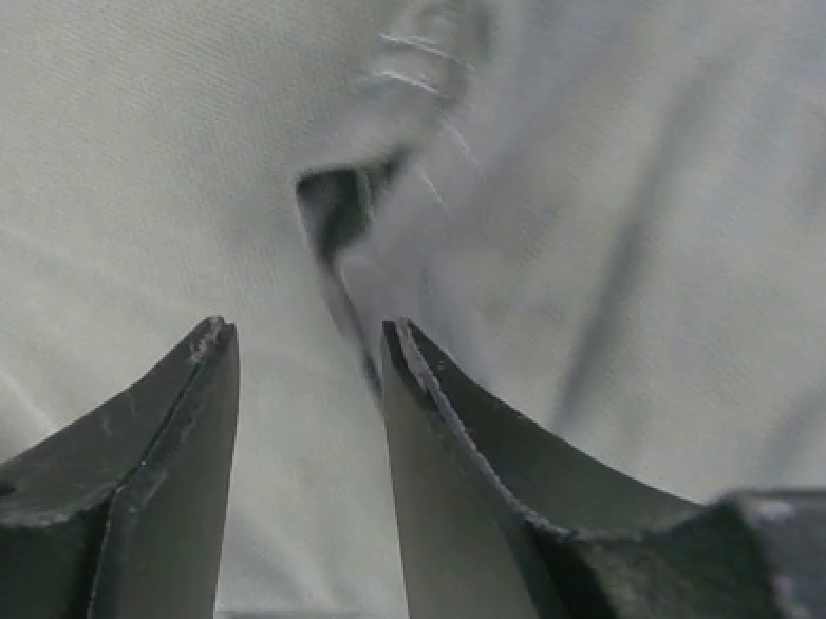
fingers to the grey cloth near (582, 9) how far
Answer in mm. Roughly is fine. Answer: 76
